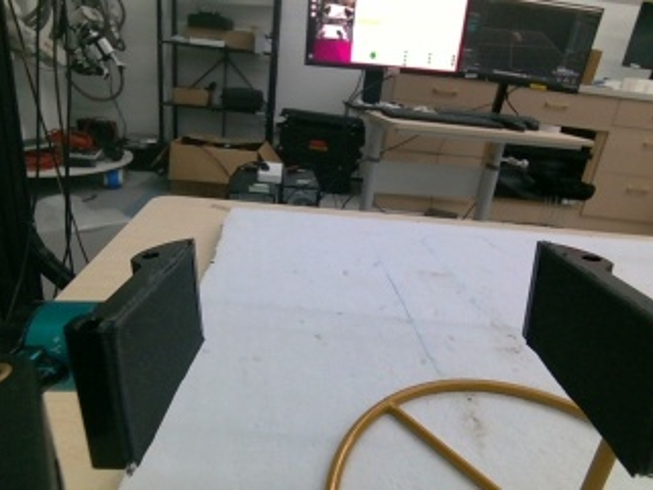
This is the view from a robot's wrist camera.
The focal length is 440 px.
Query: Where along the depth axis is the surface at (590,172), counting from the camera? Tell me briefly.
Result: 2.76 m or so.
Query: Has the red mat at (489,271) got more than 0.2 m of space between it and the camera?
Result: I'd need a view that shows the red mat, and this one doesn't.
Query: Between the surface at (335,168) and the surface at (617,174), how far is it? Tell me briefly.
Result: Roughly 1.76 m.
